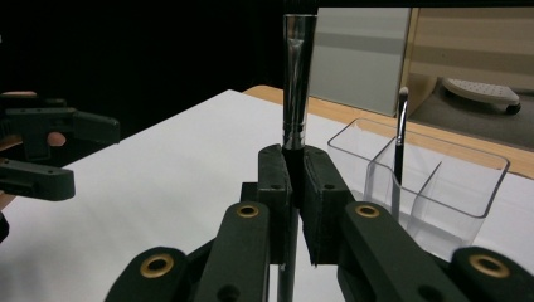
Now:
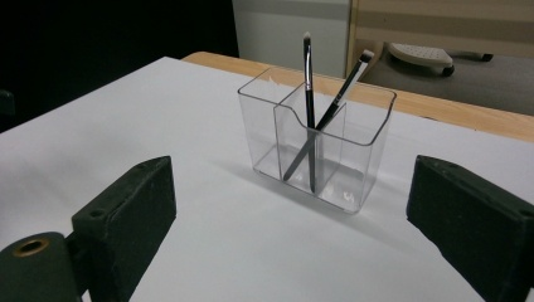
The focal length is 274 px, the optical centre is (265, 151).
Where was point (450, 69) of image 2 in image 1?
[515, 107]
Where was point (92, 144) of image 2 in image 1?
[167, 174]
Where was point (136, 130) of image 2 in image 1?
[207, 163]
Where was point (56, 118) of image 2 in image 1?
[133, 145]
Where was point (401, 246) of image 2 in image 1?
out of view
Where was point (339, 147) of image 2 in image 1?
[442, 214]
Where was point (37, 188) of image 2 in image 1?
[120, 214]
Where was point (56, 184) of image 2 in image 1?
[136, 212]
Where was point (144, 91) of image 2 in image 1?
[212, 123]
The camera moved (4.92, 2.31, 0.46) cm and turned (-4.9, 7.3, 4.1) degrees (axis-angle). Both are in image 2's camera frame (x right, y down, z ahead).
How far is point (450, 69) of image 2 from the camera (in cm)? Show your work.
Match in image 1: (515, 107)
Lens distortion: small
With the camera's turn undone = (515, 107) rotated by (4.9, -7.3, -4.1) degrees = (457, 73)
Parallax in x = 457 - 450 = 7 px, too small to triangulate
Depth: about 157.1 cm
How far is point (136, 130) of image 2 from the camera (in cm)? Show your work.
Match in image 1: (207, 163)
Lens distortion: small
With the camera's turn undone = (207, 163) rotated by (4.9, -7.3, -4.1) degrees = (170, 145)
Parallax in x = 170 - 136 = 34 px
Pixels from centre = 170 - 265 = -95 px
Depth = (focal length * move right - pixels from centre * move ahead) / parallax = (274 * 4.92 - (-95) * 0.46) / 34 = (1348.08 - (-43.7)) / 34 = 1391.78 / 34 = 40.9 cm
